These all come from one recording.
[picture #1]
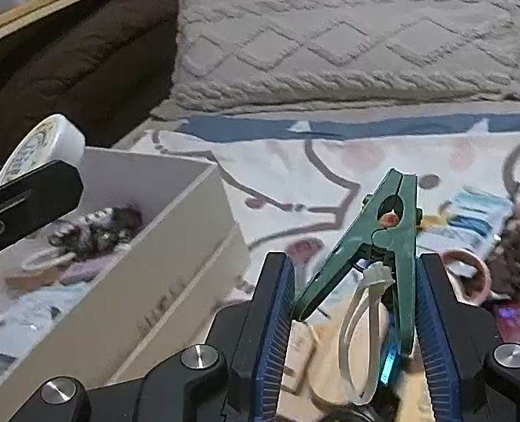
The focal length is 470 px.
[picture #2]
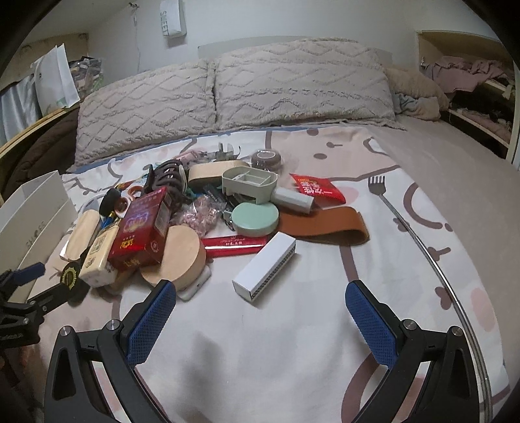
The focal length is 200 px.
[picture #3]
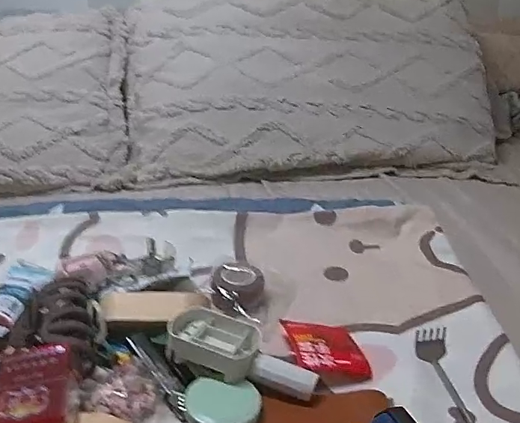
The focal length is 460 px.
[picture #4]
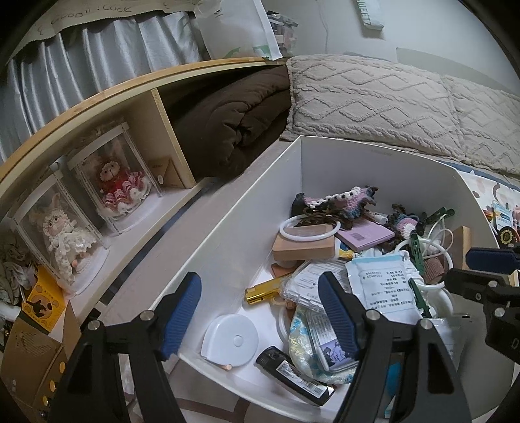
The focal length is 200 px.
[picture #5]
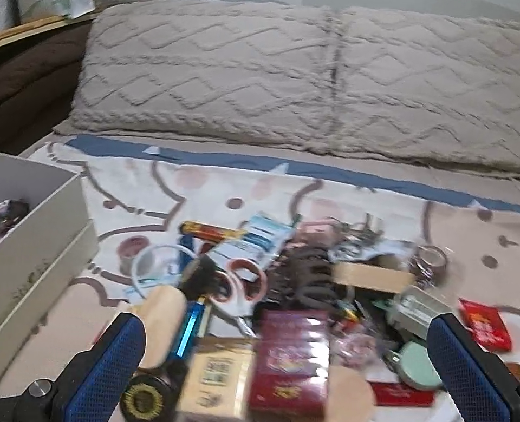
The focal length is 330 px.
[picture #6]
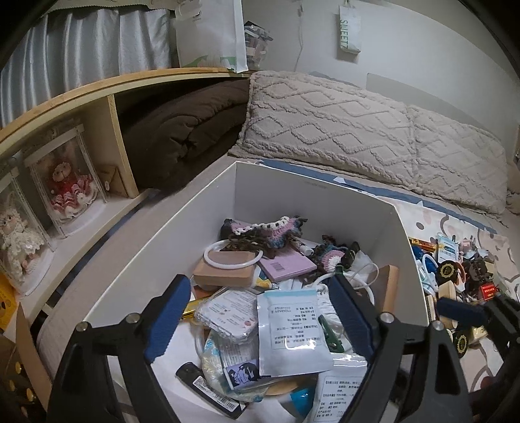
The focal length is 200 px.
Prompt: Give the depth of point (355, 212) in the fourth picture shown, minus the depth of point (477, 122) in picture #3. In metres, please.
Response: -0.533 m.

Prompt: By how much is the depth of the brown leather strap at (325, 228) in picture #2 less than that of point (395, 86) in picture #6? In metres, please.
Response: 0.536 m.

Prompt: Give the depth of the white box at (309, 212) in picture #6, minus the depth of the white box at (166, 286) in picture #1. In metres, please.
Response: -0.083 m.

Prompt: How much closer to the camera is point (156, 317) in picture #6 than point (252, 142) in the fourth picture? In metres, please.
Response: 0.426 m.

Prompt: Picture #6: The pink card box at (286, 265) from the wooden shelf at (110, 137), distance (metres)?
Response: Roughly 0.417 m.

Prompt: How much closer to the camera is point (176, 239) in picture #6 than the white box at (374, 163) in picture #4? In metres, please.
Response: 0.053 m.

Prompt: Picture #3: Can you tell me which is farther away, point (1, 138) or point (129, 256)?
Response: Point (1, 138).

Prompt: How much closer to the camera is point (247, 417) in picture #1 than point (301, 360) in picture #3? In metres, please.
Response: 0.232 m.

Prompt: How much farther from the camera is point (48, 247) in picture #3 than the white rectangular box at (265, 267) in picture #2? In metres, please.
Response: 0.308 m.

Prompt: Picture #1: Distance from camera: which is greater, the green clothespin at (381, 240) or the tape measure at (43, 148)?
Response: The tape measure.

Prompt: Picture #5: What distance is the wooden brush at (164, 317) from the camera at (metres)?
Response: Roughly 0.290 m.

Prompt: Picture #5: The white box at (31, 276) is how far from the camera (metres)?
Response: Roughly 0.300 m.

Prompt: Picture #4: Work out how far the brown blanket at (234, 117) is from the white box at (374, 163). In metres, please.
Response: Roughly 0.306 m.

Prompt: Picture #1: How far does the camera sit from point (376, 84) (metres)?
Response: Roughly 0.701 m.

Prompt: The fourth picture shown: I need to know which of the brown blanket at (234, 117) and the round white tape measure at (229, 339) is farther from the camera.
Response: The brown blanket.

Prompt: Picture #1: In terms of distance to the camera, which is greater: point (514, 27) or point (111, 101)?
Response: Point (111, 101).

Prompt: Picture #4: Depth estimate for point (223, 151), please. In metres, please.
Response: Roughly 0.408 m.

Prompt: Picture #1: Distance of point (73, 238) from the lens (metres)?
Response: Roughly 0.531 m.

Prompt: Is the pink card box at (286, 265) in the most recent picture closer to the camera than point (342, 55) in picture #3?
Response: Yes.

